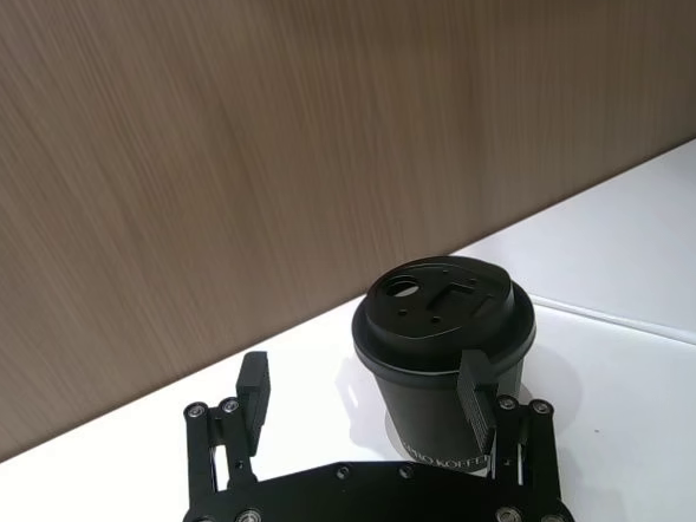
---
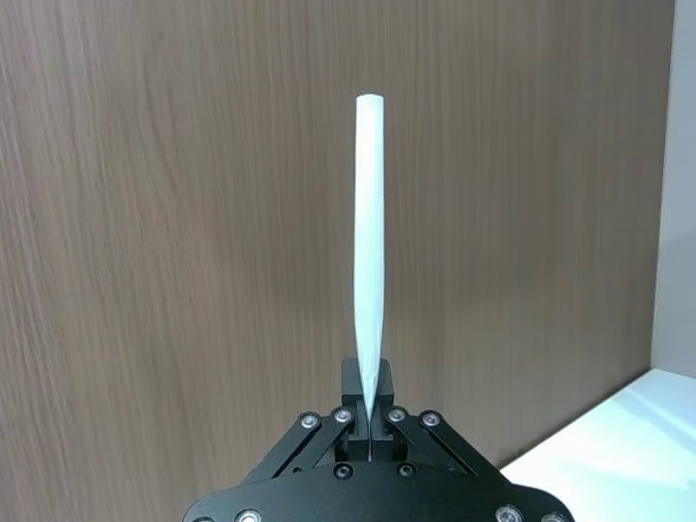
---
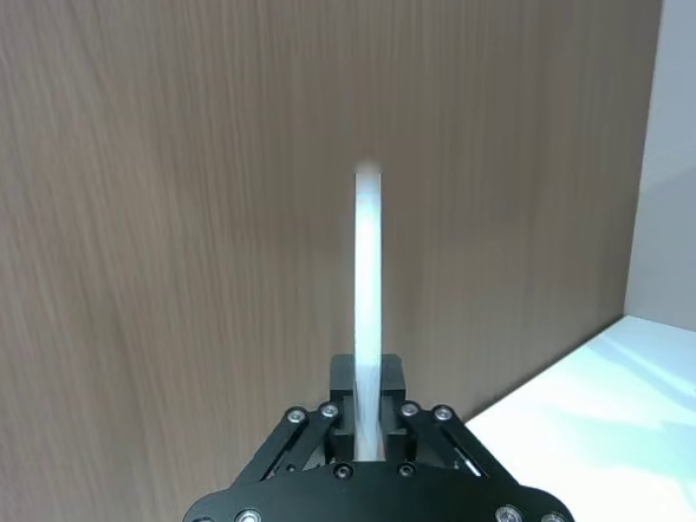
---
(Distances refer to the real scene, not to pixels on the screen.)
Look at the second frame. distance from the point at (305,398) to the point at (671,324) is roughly 0.639 meters
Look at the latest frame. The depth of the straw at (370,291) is 0.170 meters.
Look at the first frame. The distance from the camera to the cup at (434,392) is 0.195 meters.
